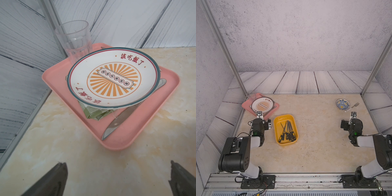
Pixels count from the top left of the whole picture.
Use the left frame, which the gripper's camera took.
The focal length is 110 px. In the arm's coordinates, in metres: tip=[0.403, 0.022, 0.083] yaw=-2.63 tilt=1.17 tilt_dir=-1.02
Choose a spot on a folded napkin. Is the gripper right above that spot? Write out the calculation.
Folded napkin: pixel (94, 113)
Going straight down, the gripper lands at: (117, 177)
Error right in the image ≈ -0.036 m
Error up in the image ≈ 0.085 m
Image right, in the arm's axes = (cos(yaw), sin(yaw)) = (cos(-2.63), sin(-2.63)) = (-0.872, -0.490)
Image up, in the arm's axes = (-sin(yaw), cos(yaw)) = (0.490, -0.872)
Move = error right · image right + error up · image up = -0.036 · (-0.872, -0.490) + 0.085 · (0.490, -0.872) = (0.073, -0.056) m
Goal = tip + move = (0.403, 0.022) + (0.073, -0.056) = (0.476, -0.034) m
Distance to move = √(0.073² + (-0.056)²) = 0.092 m
Lined up (within 0.02 m)? 0.092 ≥ 0.02, so no
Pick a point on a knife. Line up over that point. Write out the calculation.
Knife: pixel (116, 122)
Going straight down, the gripper lands at: (117, 177)
Error right in the image ≈ 0.001 m
Error up in the image ≈ 0.077 m
Image right, in the arm's axes = (cos(yaw), sin(yaw)) = (cos(-2.63), sin(-2.63)) = (-0.872, -0.490)
Image up, in the arm's axes = (-sin(yaw), cos(yaw)) = (0.490, -0.872)
Move = error right · image right + error up · image up = 0.001 · (-0.872, -0.490) + 0.077 · (0.490, -0.872) = (0.037, -0.068) m
Goal = tip + move = (0.403, 0.022) + (0.037, -0.068) = (0.440, -0.046) m
Distance to move = √(0.037² + (-0.068)²) = 0.077 m
Lined up to begin with (within 0.02 m)? 0.077 ≥ 0.02, so no
